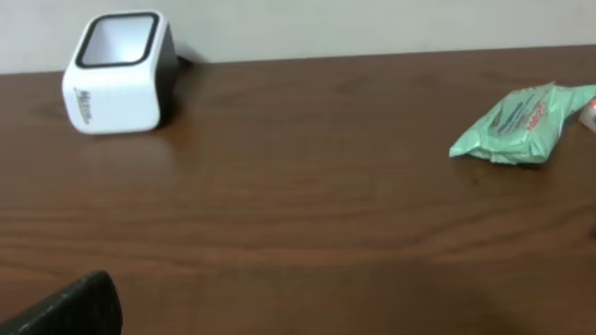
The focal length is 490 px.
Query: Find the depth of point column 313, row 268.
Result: 32.8 cm.
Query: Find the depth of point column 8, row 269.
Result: 36.1 cm.
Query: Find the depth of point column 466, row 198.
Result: 36.5 cm.
